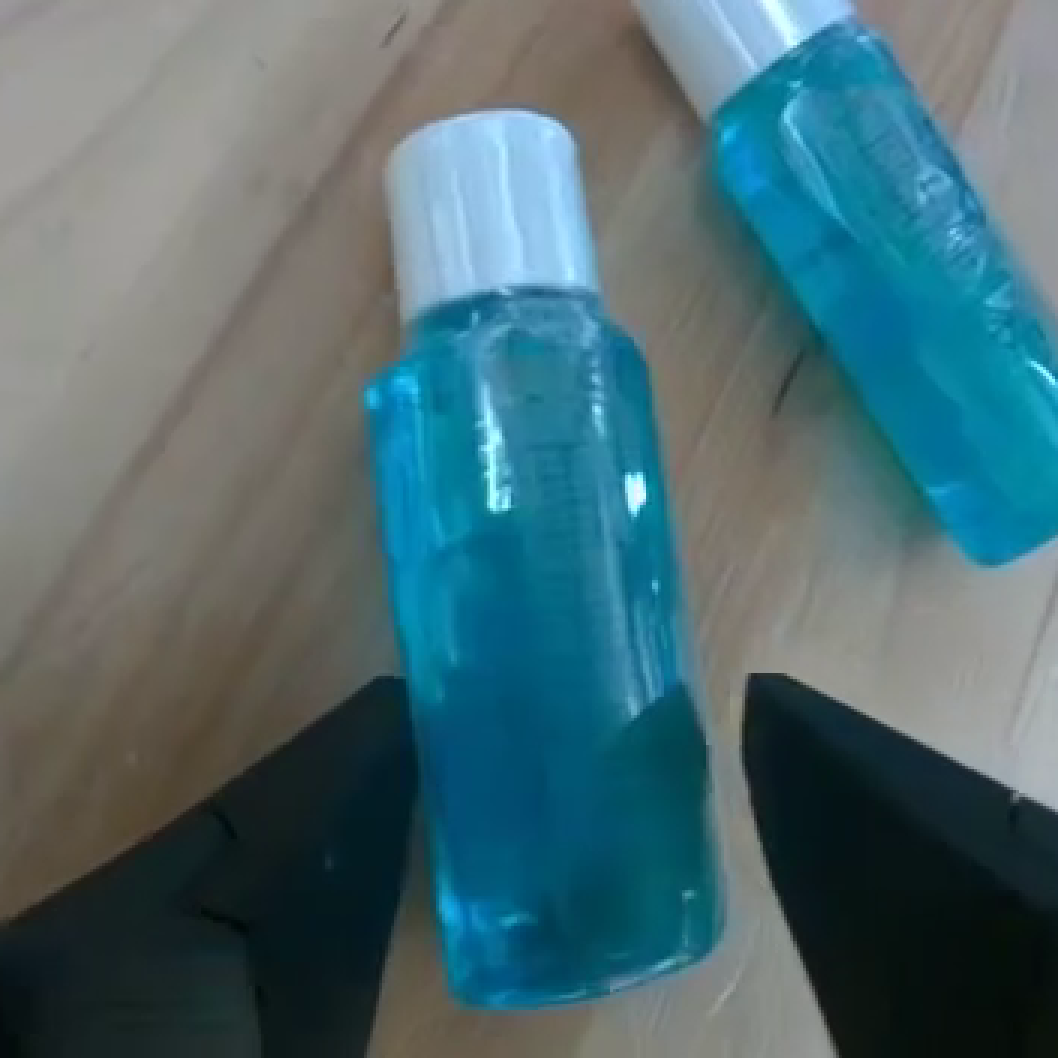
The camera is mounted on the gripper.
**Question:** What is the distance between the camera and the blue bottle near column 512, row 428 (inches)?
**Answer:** 4

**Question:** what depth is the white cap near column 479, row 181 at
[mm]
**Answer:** 99

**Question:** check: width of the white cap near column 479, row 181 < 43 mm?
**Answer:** yes

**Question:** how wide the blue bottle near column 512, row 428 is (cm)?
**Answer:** 3

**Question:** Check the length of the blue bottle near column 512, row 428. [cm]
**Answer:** 9

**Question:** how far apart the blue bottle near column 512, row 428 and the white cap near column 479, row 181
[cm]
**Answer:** 3

